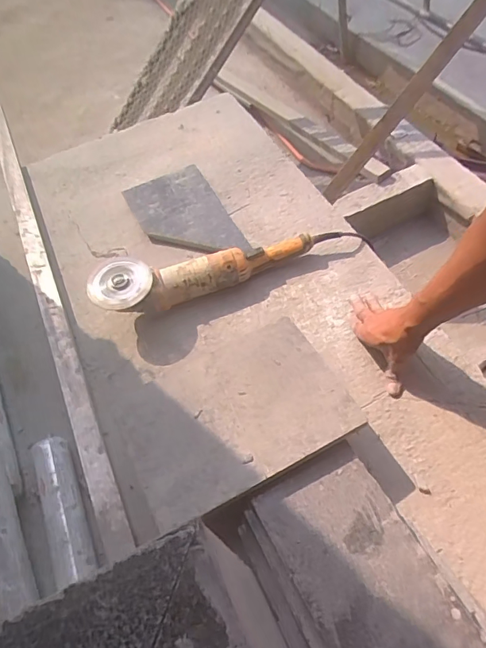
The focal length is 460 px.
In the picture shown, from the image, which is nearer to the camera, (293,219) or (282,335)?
(282,335)

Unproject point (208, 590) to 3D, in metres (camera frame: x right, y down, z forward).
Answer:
(-0.017, 0.129, 0.221)

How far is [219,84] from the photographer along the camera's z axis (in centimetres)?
227.0

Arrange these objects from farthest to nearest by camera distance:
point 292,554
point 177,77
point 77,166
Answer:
point 177,77 > point 77,166 > point 292,554

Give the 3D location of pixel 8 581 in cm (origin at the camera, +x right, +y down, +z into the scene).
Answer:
(-28.2, 31.0, 55.1)

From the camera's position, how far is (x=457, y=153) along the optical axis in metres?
2.22

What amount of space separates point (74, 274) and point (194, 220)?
10.42 inches

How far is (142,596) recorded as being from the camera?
222 millimetres

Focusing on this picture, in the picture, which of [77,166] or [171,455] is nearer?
[171,455]

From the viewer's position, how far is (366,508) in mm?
549

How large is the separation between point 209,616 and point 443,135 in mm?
2551

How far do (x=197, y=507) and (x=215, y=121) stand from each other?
945 mm

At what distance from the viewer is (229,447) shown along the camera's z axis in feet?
1.87

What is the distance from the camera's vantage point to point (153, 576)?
22.6 cm

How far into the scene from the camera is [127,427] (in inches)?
23.37

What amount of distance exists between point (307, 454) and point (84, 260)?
0.62 metres

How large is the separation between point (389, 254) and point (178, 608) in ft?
6.06

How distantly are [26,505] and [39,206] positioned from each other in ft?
2.12

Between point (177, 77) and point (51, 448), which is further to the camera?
point (177, 77)

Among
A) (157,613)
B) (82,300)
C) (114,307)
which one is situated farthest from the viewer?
(82,300)

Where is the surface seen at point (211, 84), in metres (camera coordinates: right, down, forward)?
(-0.136, -1.044, 1.991)

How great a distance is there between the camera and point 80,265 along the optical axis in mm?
928

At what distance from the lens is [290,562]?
0.52 meters
